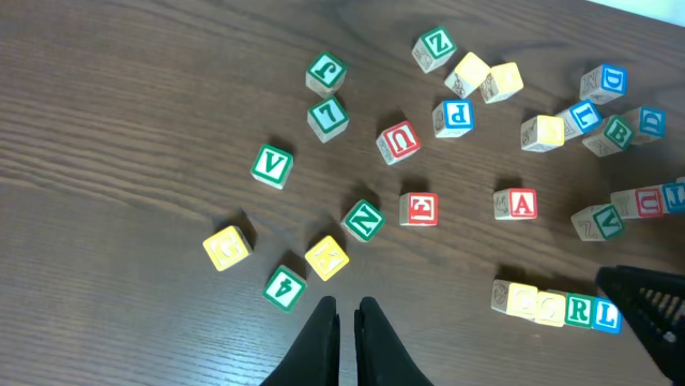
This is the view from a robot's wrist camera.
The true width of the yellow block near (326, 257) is 3.1 centimetres.
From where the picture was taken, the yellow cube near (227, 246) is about 30.6 centimetres away.
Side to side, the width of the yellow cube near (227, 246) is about 3.4 centimetres.
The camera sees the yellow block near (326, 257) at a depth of 31.5 centimetres.
